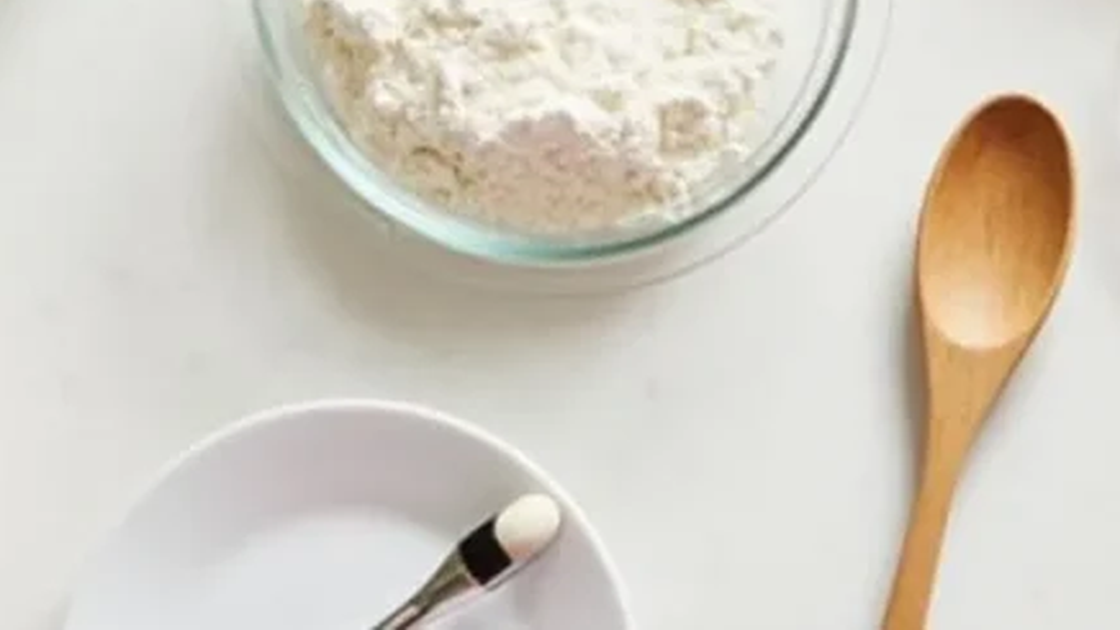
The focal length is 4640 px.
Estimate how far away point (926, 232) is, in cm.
123.6
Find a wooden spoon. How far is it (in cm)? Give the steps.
Location: (980, 299)
Edge pixels: (905, 626), (1026, 99)
Span in the image = √((1026 − 905)² + (626 − 99)²) = 541 px
Physical span ≈ 14.4 cm
Depth = focal length × physical span ÷ span in the image = 4640 × 14.4 ÷ 541 = 123.5 cm
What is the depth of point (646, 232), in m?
1.225
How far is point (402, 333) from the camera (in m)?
1.241
